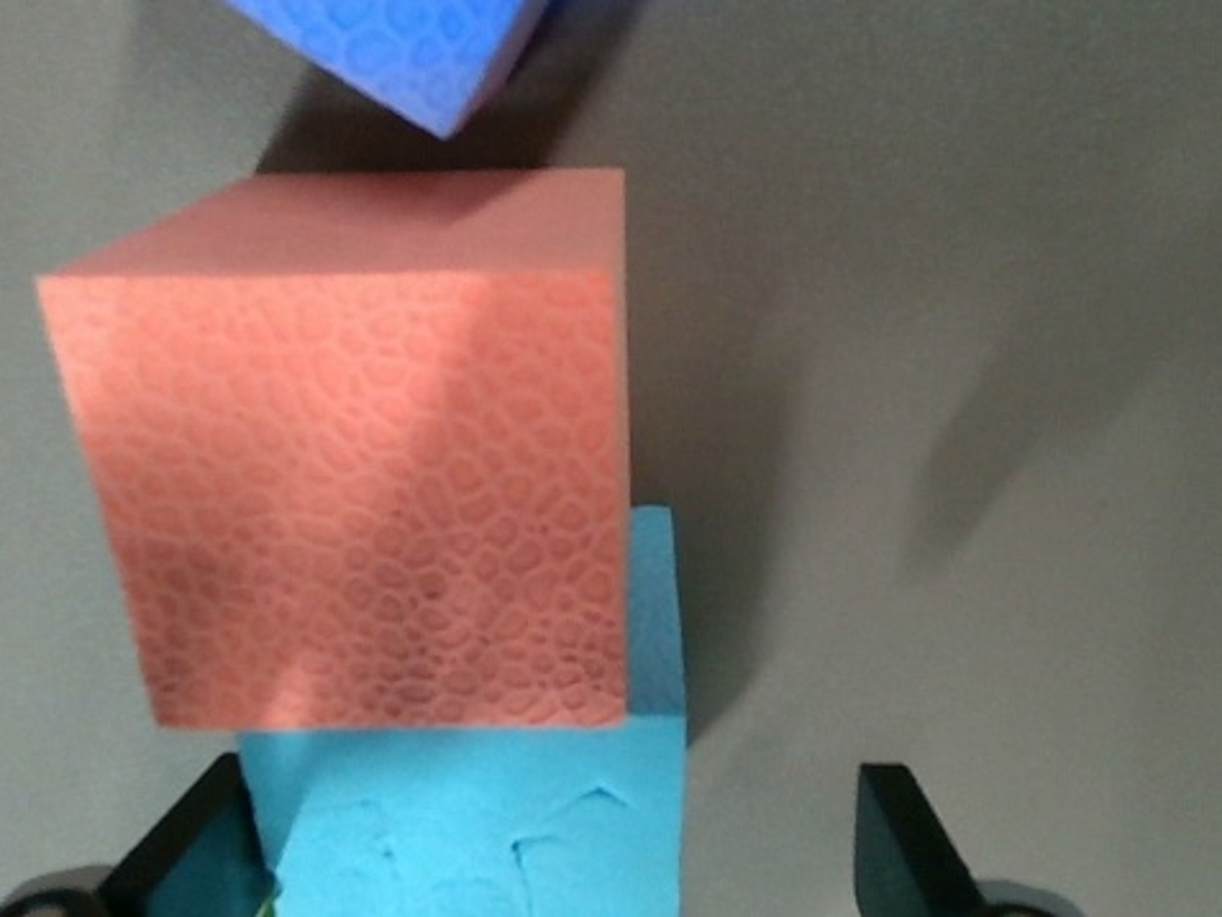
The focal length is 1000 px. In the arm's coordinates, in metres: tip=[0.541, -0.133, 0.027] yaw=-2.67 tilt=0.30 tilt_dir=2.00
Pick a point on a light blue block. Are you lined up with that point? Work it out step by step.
Light blue block: at (480, 877)
Spot straight below the gripper: (565, 813)
Error right in the picture ≈ -0.010 m
Error up in the picture ≈ 0.011 m (as if seen from straight overhead; perspective puts the point's pixel below the landing spot)
Picture right, in the arm's axes = (cos(yaw), sin(yaw)) = (cos(-2.67), sin(-2.67)) = (-0.891, -0.454)
Picture up, in the arm's axes = (-sin(yaw), cos(yaw)) = (0.454, -0.891)
Move = error right × picture right + error up × picture up = -0.010 × (-0.891, -0.454) + 0.011 × (0.454, -0.891) = (0.014, -0.005) m
Goal = tip + move = (0.541, -0.133) + (0.014, -0.005) = (0.555, -0.138) m
Distance to move = √(0.014² + (-0.005)²) = 0.015 m
Lined up (within 0.02 m)? 0.015 < 0.02, so yes
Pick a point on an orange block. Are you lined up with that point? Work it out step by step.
Orange block: at (344, 388)
Spot straight below the gripper: (565, 813)
Error right in the picture ≈ -0.017 m
Error up in the picture ≈ 0.085 m
Picture right, in the arm's axes = (cos(yaw), sin(yaw)) = (cos(-2.67), sin(-2.67)) = (-0.891, -0.454)
Picture up, in the arm's axes = (-sin(yaw), cos(yaw)) = (0.454, -0.891)
Move = error right × picture right + error up × picture up = -0.017 × (-0.891, -0.454) + 0.085 × (0.454, -0.891) = (0.054, -0.068) m
Goal = tip + move = (0.541, -0.133) + (0.054, -0.068) = (0.595, -0.201) m
Distance to move = √(0.054² + (-0.068)²) = 0.087 m
Lined up (within 0.02 m)? 0.087 ≥ 0.02, so no
